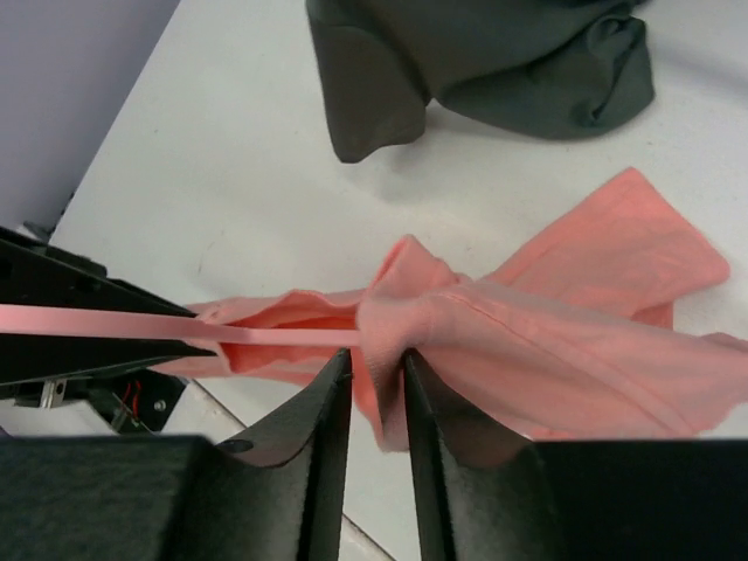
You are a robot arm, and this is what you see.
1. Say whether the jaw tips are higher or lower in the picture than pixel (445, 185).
lower
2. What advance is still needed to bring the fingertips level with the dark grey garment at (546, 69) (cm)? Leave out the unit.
36.6
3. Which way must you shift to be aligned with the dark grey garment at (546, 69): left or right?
right
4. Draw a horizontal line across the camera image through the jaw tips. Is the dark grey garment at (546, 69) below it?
no
